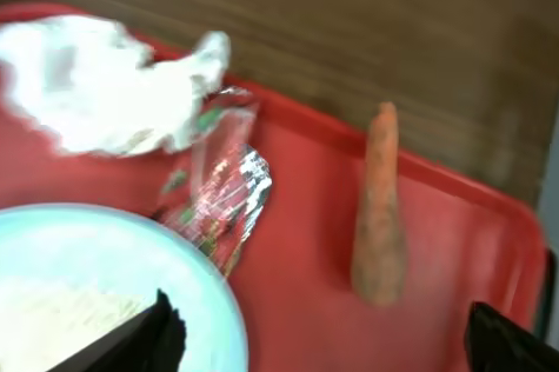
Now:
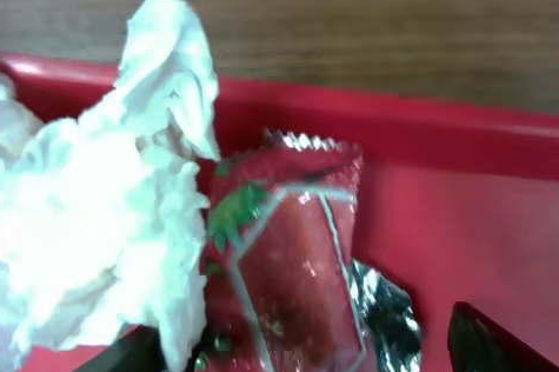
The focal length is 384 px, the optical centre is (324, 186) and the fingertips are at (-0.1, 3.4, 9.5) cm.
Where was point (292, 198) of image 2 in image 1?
[230, 113]
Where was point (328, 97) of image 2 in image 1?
[256, 86]
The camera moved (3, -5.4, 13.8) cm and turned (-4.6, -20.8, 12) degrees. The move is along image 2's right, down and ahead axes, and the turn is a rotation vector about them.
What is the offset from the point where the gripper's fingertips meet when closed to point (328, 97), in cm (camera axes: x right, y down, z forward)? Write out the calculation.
Match in image 1: (256, 86)
Lens distortion: too large to triangulate
Depth by eye ≈ 8.8 cm
Right of the camera = (x − centre x) × depth ÷ focal length = (328 − 324) × 8.8 ÷ 384 = 0.1 cm
Down from the camera = (y − centre y) × depth ÷ focal length = (97 − 186) × 8.8 ÷ 384 = -2.0 cm
Offset = (right, down, depth) − fingertips = (0.1, -2.0, 8.8) − (-0.1, 3.4, 9.5) = (0.2, -5.4, -0.7) cm
If I closed now, would that point be between the fingertips? no
